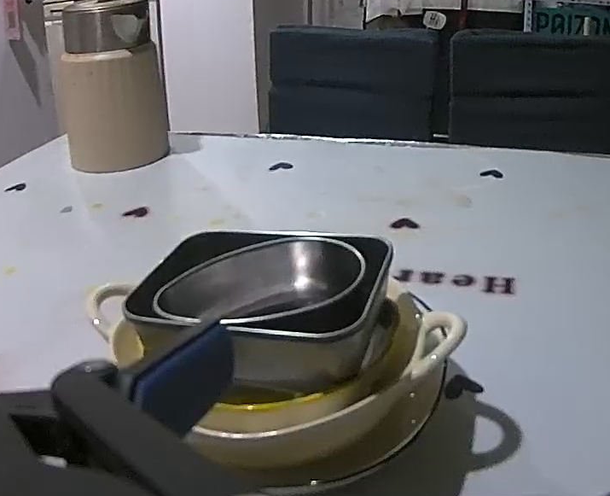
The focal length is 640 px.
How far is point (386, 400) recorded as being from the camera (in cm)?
32.1

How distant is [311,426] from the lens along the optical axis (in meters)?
0.304

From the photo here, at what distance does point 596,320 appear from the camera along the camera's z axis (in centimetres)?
43.3

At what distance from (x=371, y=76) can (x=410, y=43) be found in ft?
0.314

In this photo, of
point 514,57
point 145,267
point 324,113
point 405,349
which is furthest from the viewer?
point 324,113

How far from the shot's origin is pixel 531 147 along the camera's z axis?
1.126m

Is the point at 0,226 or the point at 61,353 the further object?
the point at 0,226

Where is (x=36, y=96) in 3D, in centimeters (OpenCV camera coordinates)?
(-68.1, -35.3, 145.9)

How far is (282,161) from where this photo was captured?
790 mm

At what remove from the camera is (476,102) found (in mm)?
1115

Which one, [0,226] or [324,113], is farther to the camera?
[324,113]

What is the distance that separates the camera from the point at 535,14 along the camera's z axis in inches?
75.50

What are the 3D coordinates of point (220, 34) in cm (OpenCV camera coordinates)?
(-34.6, -80.1, 234.7)

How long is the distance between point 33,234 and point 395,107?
0.702m

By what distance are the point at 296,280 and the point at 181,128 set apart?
232.9 cm

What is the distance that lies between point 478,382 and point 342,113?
0.885 m

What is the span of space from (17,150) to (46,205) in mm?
837

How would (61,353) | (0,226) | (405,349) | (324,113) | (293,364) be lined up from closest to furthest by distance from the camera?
1. (293,364)
2. (405,349)
3. (61,353)
4. (0,226)
5. (324,113)

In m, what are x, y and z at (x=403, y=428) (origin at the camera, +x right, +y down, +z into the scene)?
(0.052, 0.101, 0.345)

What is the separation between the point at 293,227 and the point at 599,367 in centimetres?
32.7

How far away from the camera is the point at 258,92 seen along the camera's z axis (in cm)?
240.2

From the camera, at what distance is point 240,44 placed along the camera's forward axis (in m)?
2.334

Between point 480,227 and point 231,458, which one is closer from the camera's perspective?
point 231,458
